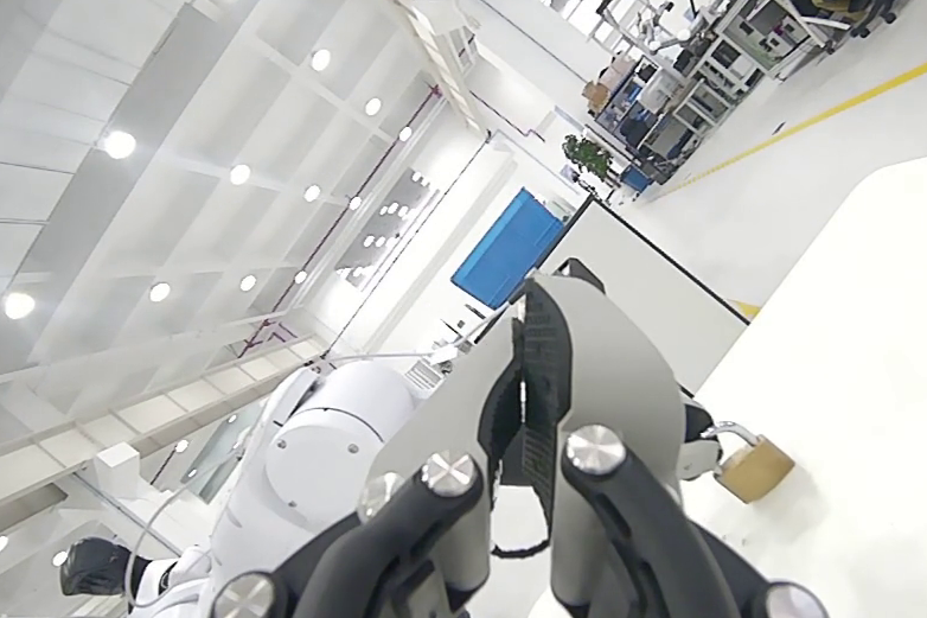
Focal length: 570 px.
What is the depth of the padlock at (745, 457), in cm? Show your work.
True size ≈ 4.1 cm
Opposite edges: (724, 486), (761, 436)
Size in the image = √((761 - 724)² + (486 - 436)²) = 62 px
Distance from the camera = focal length × true size / size in the image = 570 × 4.1 / 62 = 37.7 cm
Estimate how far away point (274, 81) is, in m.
5.044
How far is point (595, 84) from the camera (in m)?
5.451
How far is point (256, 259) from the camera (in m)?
6.305
